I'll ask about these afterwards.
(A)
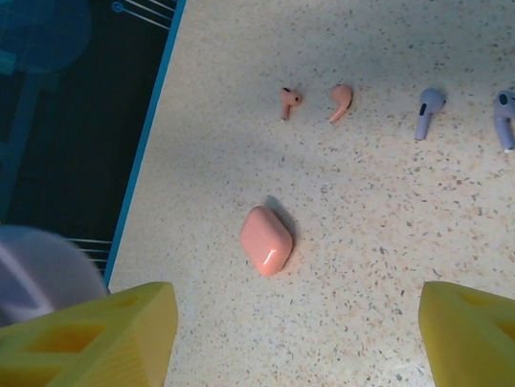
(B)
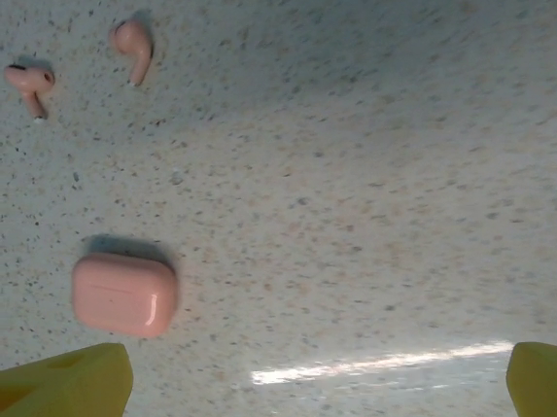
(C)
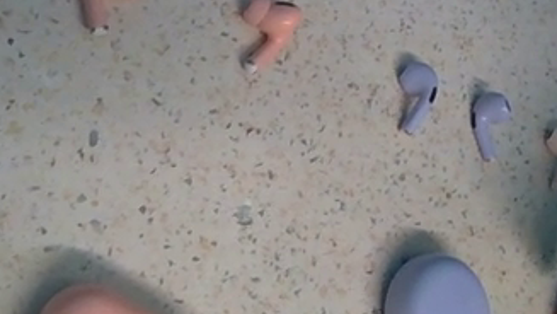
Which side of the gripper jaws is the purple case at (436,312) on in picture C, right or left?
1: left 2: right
2
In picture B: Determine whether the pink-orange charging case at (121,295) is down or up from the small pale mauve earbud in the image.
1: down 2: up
1
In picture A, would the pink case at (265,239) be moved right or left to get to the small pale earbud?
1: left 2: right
2
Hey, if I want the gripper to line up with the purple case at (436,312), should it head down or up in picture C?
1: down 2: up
1
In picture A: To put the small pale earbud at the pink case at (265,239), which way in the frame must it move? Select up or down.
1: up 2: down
2
